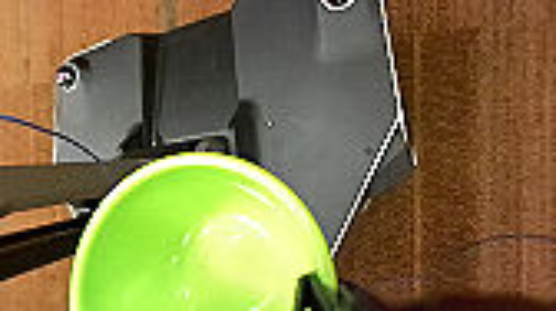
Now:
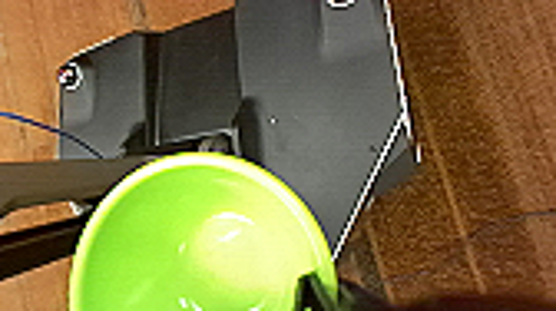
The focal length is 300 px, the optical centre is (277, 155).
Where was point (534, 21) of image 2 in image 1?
[550, 106]
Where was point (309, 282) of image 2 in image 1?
on the gripper
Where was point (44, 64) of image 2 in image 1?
[62, 1]
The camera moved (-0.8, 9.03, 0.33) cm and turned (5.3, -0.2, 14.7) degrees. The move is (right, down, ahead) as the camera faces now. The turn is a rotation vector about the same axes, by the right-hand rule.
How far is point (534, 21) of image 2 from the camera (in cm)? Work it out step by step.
Match in image 1: (550, 106)
Lens distortion: small
Corrected for the turn = (550, 106) rotated by (-5.3, 0.2, -14.7) degrees = (529, 67)
Disparity in y = 67 - 21 = 46 px
Pixels from centre = 67 - 155 = -88 px
Depth = (focal length · move down - pixels from centre · move ahead) / disparity = (300 · 9.03 - (-88) · 0.33) / 46 = (2709 - (-29.04)) / 46 = 2738.04 / 46 = 59.5 cm
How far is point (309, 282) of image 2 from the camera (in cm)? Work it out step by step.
Match in image 1: it moves with the camera, so can't triangulate
Depth ≈ 12.9 cm
